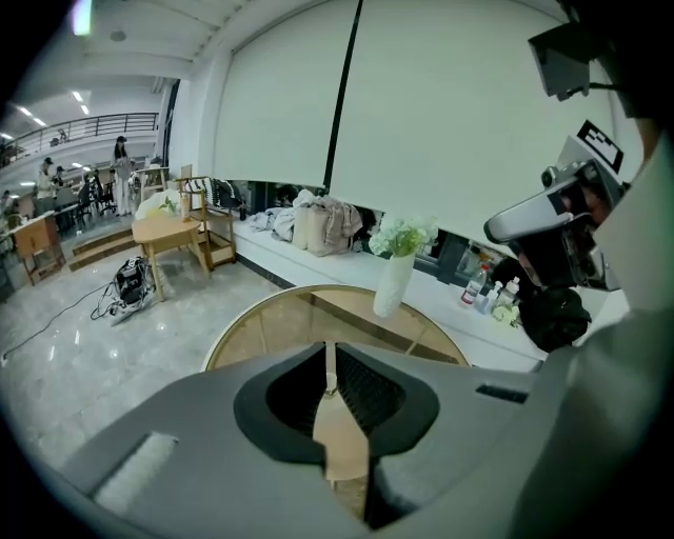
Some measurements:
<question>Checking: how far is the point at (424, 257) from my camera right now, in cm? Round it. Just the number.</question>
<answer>98</answer>
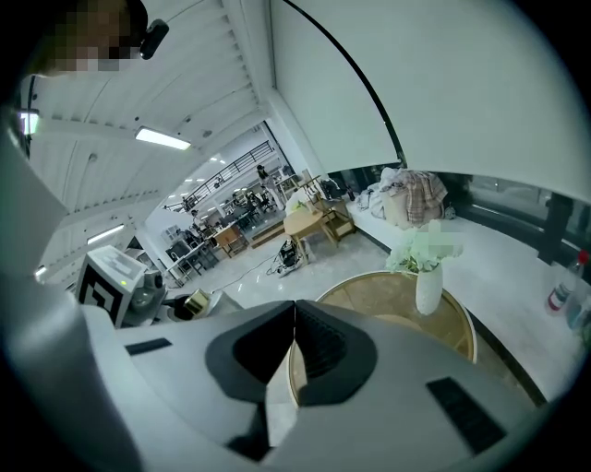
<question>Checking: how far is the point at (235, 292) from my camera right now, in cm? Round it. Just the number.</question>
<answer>195</answer>
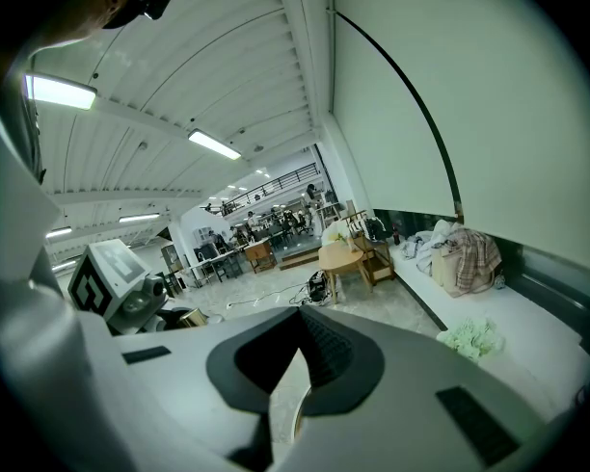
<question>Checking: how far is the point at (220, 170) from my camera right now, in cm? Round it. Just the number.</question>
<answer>332</answer>
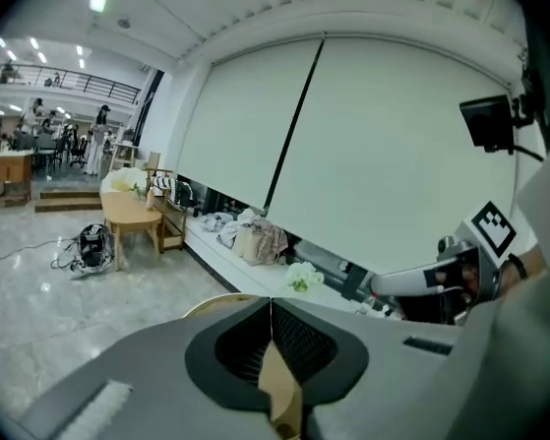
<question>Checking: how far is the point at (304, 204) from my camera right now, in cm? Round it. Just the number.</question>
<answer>106</answer>
